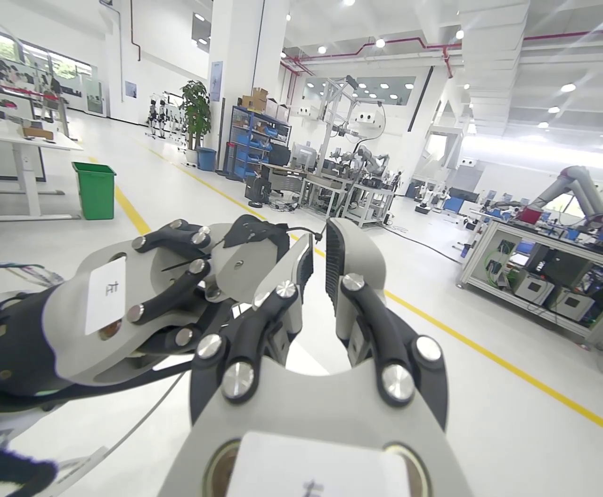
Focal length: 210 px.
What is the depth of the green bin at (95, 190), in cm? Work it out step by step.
True size ≈ 54.3 cm
Opposite edges: (93, 163), (93, 220)
Size in the image = 220 - 163 = 57 px
Depth = focal length × true size / size in the image = 210 × 54.3 / 57 = 200.1 cm
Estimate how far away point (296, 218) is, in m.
3.693
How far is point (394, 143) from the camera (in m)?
6.325
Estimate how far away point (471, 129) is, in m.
6.318
